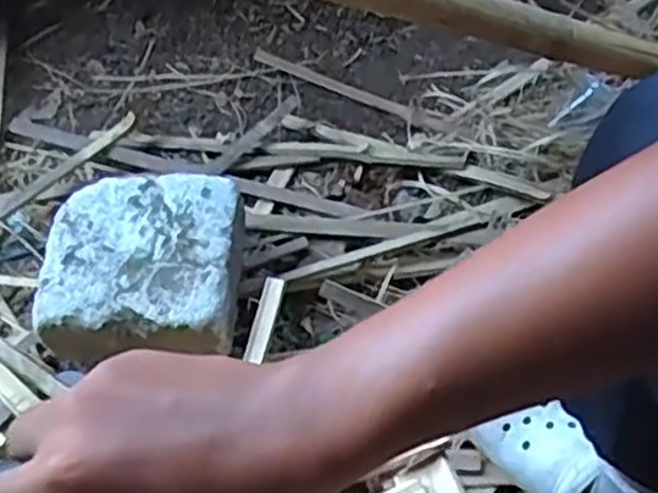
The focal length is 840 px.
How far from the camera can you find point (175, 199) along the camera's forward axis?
90.5cm

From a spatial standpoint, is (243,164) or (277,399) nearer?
(277,399)

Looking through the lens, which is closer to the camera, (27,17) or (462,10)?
(462,10)

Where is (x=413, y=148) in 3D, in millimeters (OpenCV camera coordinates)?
(106, -124, 1053)

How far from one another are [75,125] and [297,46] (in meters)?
0.326

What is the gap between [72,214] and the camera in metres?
0.897

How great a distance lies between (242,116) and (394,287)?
354 mm

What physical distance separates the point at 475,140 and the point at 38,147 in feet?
1.853

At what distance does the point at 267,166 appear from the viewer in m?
1.056

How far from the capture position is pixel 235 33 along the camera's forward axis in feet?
3.963

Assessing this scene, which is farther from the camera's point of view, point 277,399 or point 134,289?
point 134,289

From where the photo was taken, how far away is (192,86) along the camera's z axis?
1.174 m

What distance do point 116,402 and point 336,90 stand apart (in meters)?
0.861

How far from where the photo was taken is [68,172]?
3.529ft

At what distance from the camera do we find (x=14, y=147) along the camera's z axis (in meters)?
1.105

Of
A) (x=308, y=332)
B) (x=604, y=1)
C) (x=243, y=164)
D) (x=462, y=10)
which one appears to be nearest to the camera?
(x=462, y=10)

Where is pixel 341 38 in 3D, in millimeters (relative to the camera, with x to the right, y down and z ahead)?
(18, -299, 1203)

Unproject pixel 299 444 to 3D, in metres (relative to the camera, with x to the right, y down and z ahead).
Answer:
(-0.011, 0.075, 0.318)

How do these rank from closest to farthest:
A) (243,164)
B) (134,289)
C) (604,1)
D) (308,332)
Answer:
(134,289) → (308,332) → (243,164) → (604,1)

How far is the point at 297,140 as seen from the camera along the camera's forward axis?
1084 mm

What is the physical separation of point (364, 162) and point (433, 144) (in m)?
0.095

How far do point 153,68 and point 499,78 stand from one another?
0.485 m

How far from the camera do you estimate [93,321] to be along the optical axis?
0.828 m
